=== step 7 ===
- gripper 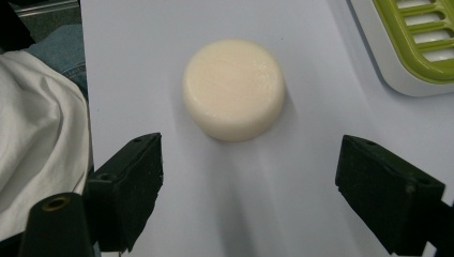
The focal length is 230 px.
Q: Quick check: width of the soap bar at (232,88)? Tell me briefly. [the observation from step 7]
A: Somewhere near 61 millimeters.
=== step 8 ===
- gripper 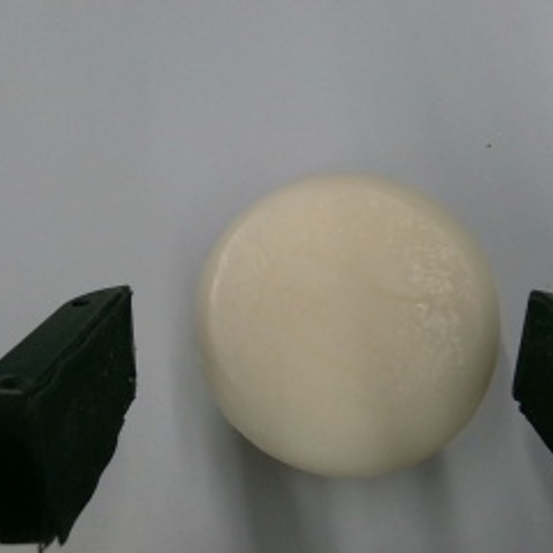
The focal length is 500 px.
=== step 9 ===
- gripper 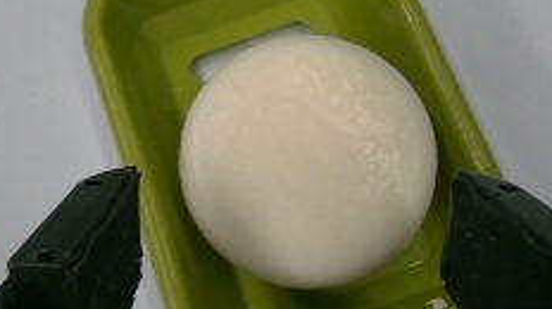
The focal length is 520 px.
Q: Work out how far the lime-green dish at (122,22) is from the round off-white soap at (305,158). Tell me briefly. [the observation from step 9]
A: Around 74 millimeters, point to point.
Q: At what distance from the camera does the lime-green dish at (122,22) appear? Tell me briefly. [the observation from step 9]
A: Roughly 156 millimeters.
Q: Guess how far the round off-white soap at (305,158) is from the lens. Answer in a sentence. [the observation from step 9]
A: That's 122 millimeters.
